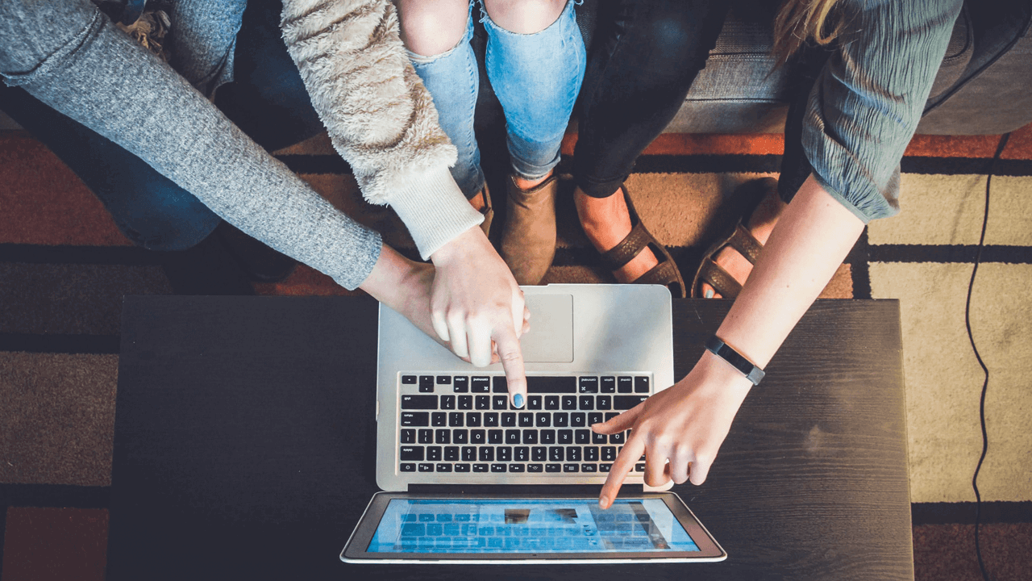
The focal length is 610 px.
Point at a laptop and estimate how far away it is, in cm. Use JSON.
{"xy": [530, 449], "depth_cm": 60.6}
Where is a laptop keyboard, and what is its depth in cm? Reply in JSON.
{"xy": [509, 431], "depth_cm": 60.9}
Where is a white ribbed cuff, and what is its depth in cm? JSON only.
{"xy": [434, 210], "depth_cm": 58.8}
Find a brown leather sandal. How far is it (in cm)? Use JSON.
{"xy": [736, 243], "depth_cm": 100.0}
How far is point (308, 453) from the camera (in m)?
0.61
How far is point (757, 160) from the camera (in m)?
1.09
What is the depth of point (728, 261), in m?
0.99
